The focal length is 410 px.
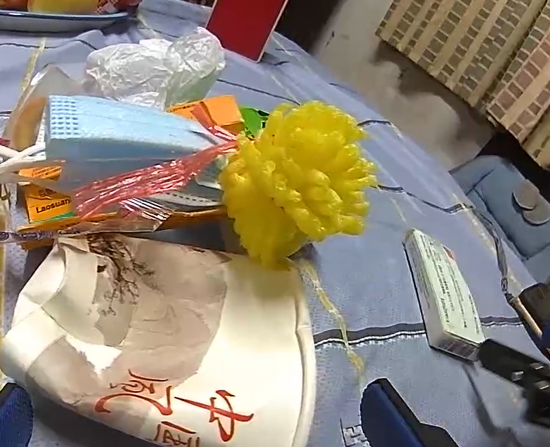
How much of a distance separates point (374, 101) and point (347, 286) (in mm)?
1523

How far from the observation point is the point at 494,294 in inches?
13.79

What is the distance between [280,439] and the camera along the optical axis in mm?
93

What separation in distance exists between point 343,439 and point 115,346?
103 mm

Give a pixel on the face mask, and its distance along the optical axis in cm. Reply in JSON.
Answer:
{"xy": [125, 141], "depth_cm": 12.1}

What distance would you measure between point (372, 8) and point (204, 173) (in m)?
1.820

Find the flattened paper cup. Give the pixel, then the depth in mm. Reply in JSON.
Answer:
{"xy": [171, 351], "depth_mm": 102}

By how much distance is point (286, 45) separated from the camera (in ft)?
2.631

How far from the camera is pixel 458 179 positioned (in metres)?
1.122

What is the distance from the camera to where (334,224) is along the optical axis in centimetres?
11.4

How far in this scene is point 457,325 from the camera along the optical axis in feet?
0.758

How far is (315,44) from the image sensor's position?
1.899m

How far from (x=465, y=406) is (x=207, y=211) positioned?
18.7 cm

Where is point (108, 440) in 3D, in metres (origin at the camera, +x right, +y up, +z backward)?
(-0.049, -0.066, -0.102)

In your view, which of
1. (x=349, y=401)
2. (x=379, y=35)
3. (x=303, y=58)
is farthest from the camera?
(x=379, y=35)

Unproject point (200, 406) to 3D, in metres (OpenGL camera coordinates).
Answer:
(-0.018, -0.045, -0.092)

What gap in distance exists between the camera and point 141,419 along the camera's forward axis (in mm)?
86

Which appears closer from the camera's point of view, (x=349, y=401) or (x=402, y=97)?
(x=349, y=401)

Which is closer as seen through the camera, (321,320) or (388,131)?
(321,320)
